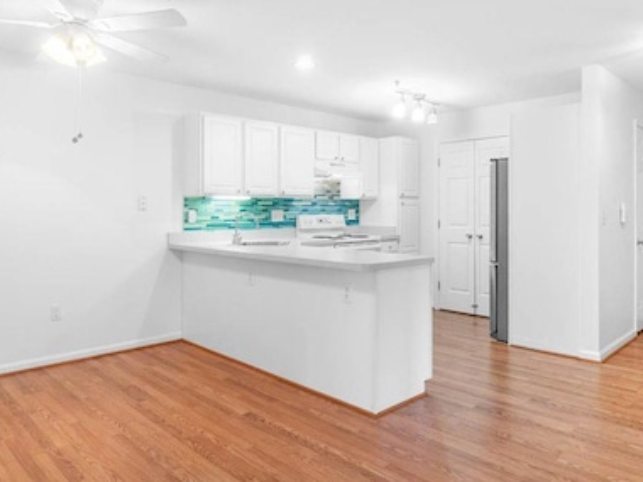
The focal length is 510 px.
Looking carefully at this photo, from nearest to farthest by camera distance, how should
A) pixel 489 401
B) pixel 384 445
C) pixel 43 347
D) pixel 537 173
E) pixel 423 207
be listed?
pixel 384 445 → pixel 489 401 → pixel 43 347 → pixel 537 173 → pixel 423 207

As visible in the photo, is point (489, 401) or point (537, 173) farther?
point (537, 173)

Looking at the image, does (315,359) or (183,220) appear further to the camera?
(183,220)

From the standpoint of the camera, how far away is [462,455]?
2.59 metres

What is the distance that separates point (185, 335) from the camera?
4.90 metres

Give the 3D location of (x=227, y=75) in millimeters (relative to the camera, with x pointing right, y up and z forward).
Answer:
(-852, 1479, 4575)

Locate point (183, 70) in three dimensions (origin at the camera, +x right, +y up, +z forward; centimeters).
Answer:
(-120, 147, 440)

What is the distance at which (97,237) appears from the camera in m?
4.31

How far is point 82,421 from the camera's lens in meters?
2.92

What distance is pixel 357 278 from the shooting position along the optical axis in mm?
3155

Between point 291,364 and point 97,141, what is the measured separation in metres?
2.55

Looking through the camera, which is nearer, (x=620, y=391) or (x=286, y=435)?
(x=286, y=435)

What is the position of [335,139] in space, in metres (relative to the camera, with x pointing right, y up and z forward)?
(0.15, 1.19, 6.08)

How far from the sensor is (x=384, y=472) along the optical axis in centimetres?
240

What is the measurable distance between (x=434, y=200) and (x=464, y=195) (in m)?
0.43

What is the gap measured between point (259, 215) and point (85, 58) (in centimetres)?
303

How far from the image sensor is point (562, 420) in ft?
10.0

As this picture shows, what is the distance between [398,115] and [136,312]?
124 inches

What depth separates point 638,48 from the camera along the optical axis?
13.1 feet

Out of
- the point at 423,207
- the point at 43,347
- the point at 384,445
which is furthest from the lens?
the point at 423,207

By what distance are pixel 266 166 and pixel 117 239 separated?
169cm

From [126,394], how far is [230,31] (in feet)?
8.52

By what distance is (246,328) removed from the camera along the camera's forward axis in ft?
13.3
